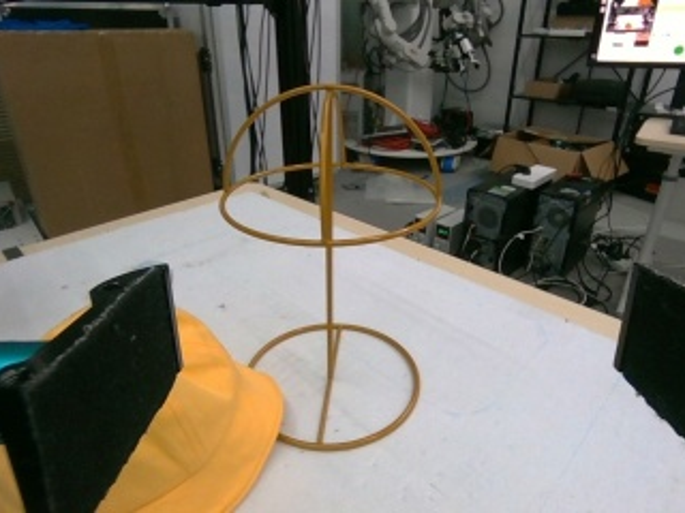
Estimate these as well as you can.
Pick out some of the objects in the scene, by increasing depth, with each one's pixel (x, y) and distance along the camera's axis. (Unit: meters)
black computer tower: [499, 216], 1.747 m
black computer tower: [566, 212], 1.780 m
cardboard box: [568, 154], 2.557 m
cardboard box: [587, 24], 3.108 m
cardboard box: [540, 88], 3.216 m

